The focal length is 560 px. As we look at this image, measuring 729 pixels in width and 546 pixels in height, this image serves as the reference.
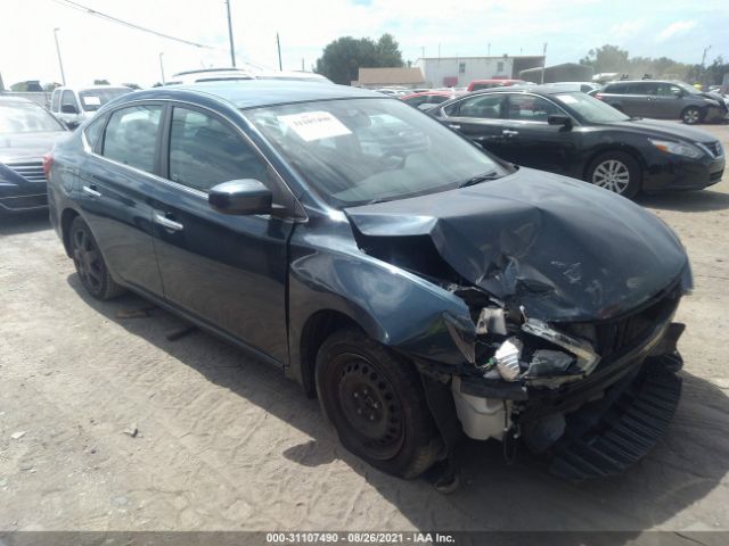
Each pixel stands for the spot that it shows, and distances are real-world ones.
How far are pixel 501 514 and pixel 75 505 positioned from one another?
74.6 inches

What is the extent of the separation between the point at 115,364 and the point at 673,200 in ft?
23.5

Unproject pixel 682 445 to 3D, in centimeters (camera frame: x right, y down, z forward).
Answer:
(156, 84, 272)

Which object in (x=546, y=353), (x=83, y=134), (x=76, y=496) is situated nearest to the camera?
(x=546, y=353)

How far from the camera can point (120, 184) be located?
3809mm

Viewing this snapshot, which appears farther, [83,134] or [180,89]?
[83,134]

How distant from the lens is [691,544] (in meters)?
2.17

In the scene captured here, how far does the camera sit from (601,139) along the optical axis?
7.20 metres

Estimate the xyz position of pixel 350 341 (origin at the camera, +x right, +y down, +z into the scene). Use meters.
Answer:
(-0.06, 0.30, 2.46)

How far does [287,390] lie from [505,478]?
138 centimetres

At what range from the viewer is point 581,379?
2135 millimetres

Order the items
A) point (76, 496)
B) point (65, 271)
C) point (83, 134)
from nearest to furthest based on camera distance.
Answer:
point (76, 496) < point (83, 134) < point (65, 271)

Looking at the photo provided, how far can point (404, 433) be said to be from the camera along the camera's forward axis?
7.86 ft

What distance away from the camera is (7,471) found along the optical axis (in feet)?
8.98

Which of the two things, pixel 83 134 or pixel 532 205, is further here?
pixel 83 134

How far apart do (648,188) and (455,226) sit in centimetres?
582

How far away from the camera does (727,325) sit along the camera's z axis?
387cm

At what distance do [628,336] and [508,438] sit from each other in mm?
699

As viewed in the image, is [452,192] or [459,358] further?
[452,192]

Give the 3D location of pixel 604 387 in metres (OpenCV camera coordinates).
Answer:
(1.00, 0.48, 2.31)

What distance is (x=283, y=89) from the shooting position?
3549mm

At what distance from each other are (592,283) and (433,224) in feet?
2.31

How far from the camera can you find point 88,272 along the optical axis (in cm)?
463
